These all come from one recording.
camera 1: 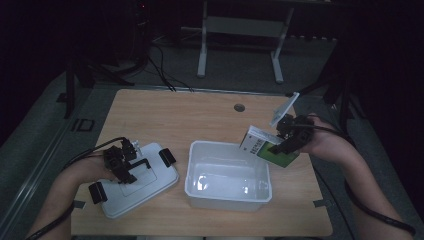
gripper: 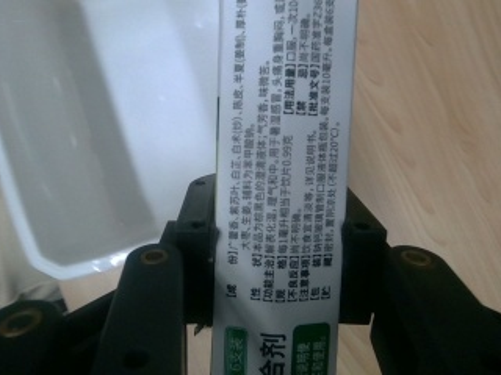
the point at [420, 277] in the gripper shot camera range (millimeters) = 71
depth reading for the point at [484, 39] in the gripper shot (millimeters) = 344
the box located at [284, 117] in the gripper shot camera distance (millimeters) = 78
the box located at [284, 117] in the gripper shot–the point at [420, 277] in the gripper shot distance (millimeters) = 44
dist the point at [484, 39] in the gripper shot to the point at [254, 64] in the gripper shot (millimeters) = 370
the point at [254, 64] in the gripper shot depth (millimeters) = 77
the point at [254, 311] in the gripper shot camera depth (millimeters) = 80
